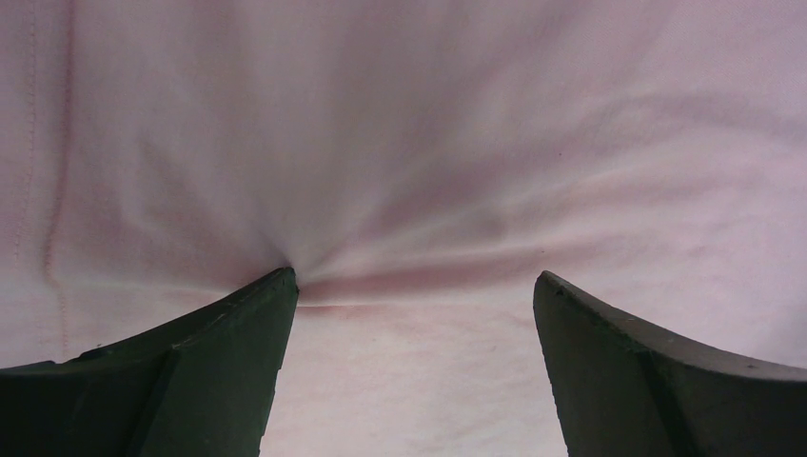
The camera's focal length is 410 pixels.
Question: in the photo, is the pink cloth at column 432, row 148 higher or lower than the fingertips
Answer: higher

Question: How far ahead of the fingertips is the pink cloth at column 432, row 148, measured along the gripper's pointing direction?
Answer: approximately 1.1 inches

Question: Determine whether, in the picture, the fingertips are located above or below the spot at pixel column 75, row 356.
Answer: above

